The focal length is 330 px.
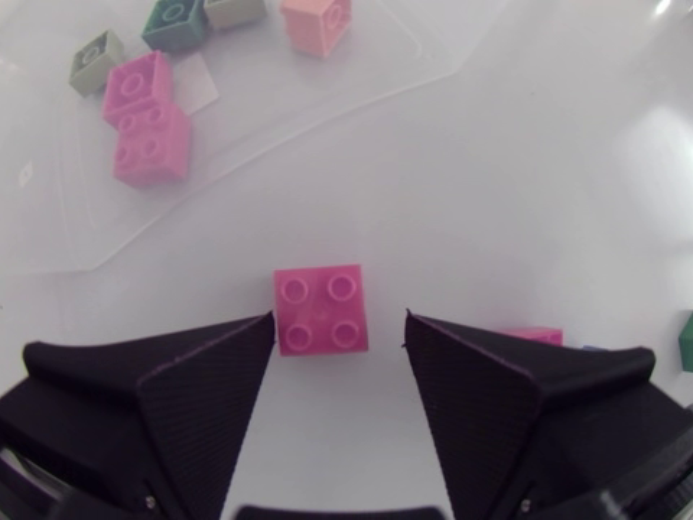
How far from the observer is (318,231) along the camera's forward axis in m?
0.133

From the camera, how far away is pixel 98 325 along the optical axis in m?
0.130

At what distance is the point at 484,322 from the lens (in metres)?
0.129

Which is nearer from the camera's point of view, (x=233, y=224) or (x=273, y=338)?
(x=273, y=338)

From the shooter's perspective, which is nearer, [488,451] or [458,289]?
[488,451]

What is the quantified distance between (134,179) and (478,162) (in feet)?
0.518

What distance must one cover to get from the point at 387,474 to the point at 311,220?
118mm

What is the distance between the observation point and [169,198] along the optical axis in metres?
0.135

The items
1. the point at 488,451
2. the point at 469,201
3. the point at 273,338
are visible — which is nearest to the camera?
the point at 488,451

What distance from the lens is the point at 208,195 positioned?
0.135 meters

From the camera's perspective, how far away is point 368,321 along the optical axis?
0.426ft

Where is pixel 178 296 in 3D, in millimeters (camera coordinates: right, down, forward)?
(-74, 17, 131)

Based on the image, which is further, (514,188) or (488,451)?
(514,188)

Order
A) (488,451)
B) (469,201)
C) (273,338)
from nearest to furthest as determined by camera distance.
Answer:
(488,451)
(273,338)
(469,201)

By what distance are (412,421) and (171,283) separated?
0.121 meters

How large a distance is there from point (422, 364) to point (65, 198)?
0.201 meters

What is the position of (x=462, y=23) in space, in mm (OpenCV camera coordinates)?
(68, -133, 143)

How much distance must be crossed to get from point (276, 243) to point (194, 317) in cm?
4.9

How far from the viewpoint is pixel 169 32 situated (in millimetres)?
120

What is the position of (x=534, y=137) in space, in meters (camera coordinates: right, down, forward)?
(0.095, -0.059, 0.136)

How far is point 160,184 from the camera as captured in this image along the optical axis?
13.5 centimetres

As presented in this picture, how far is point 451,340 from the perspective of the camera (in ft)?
0.243

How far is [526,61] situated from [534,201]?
8.6 centimetres
